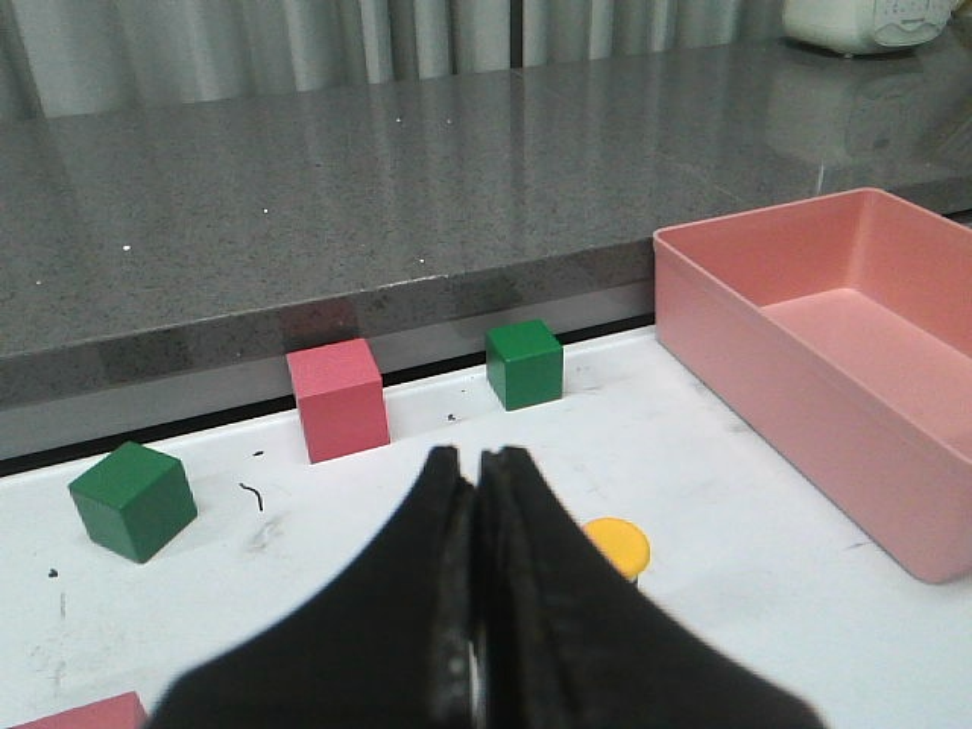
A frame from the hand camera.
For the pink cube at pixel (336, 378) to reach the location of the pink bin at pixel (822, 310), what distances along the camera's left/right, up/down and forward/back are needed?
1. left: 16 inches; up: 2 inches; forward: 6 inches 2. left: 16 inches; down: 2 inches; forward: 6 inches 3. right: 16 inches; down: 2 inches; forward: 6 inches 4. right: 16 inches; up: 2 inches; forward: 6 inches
4
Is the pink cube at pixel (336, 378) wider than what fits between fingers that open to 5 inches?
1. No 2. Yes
1
